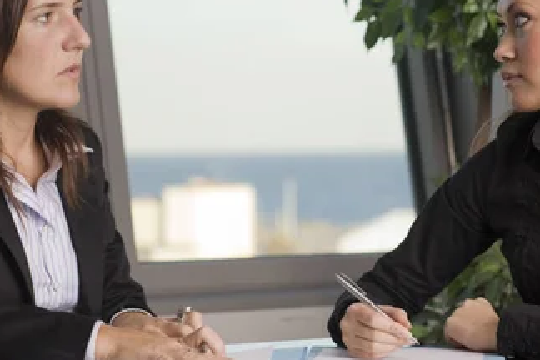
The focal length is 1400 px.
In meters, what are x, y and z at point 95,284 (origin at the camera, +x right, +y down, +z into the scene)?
(-0.31, 0.18, 2.47)

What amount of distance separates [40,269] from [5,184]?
0.16m

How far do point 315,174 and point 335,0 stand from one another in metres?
0.58

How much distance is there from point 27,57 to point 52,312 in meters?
0.59

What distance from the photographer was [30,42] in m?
2.48

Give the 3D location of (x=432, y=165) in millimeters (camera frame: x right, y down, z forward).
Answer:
(557, -49, 4785)

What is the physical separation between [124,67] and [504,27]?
203 cm

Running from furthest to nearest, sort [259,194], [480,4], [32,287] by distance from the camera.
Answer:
1. [259,194]
2. [480,4]
3. [32,287]

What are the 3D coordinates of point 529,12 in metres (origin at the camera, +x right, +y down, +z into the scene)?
(0.45, -0.29, 2.39)

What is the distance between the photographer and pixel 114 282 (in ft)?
8.45

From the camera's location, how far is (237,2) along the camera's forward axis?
4.48 metres

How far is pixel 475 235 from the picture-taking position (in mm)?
2566

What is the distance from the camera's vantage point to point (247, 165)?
15.0ft

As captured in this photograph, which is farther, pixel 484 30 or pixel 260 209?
pixel 260 209

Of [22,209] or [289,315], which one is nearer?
[22,209]

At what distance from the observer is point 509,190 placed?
8.14ft

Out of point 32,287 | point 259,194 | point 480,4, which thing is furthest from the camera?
point 259,194

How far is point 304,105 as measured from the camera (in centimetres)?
464

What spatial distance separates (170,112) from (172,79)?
0.11 meters

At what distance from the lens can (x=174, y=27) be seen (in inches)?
173

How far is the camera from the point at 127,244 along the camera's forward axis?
4.20 metres

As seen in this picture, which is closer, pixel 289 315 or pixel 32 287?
pixel 32 287

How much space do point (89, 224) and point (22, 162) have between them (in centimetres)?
16
